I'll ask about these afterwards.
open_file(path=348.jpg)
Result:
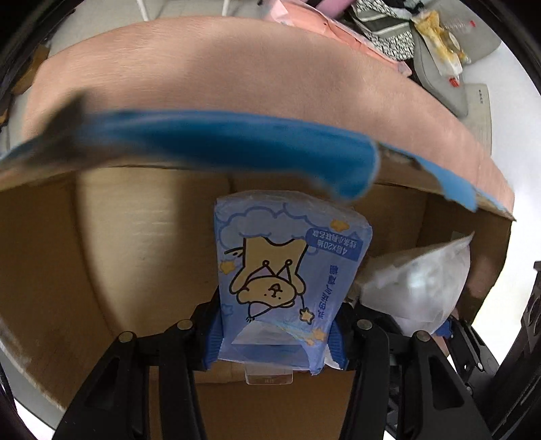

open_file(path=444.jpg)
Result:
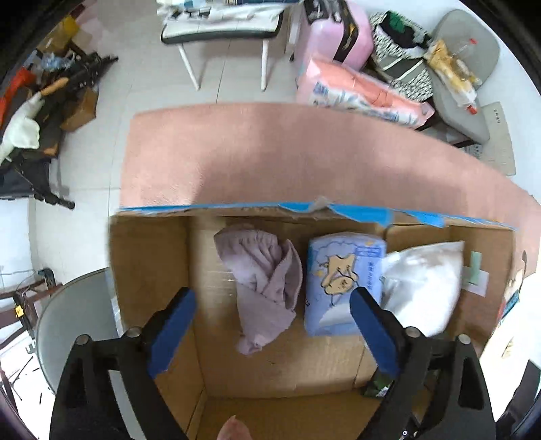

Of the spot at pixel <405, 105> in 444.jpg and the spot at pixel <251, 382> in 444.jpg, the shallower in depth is the spot at pixel <251, 382> in 444.jpg.
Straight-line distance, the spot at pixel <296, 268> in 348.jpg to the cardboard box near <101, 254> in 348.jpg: 14.3 cm.
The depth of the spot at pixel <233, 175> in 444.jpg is 18.3 cm.
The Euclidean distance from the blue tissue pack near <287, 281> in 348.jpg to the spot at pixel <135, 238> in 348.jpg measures 11.1 cm.
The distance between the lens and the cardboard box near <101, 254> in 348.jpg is 11.6 cm.
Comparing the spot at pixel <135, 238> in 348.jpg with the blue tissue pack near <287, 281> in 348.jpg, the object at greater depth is the spot at pixel <135, 238> in 348.jpg.
